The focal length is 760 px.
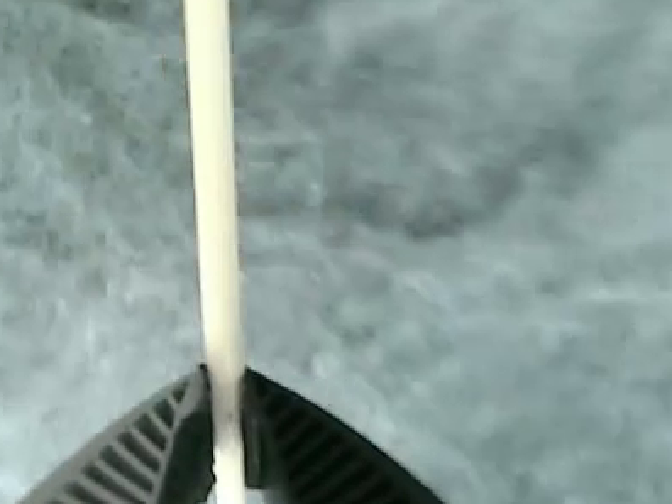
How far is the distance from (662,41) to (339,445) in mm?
94

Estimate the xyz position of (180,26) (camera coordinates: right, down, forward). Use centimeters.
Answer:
(-2.7, -3.9, 13.4)

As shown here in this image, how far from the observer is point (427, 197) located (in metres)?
0.151

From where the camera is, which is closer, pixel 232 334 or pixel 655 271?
pixel 232 334

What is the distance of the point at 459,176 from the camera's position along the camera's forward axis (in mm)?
150

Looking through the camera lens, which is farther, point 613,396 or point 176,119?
point 613,396

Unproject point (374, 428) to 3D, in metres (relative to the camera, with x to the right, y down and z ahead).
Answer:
(0.009, 0.041, 0.175)

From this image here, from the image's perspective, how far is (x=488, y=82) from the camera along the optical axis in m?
0.143

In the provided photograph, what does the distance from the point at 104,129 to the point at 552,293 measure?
9.6cm

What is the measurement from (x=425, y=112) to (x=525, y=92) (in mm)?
18

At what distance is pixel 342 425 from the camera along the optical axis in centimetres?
11.1

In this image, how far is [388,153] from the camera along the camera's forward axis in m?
0.147

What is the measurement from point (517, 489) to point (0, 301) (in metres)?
0.127

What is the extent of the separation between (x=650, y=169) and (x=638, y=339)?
0.128ft

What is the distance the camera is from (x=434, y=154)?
0.485 feet

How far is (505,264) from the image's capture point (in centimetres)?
15.9

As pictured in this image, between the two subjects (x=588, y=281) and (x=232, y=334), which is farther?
(x=588, y=281)

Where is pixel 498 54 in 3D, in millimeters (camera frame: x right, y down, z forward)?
(29, -35, 141)

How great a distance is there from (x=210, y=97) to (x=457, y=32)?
5.0 centimetres

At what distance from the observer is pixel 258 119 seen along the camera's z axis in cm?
14.2

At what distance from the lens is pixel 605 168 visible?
0.499 feet
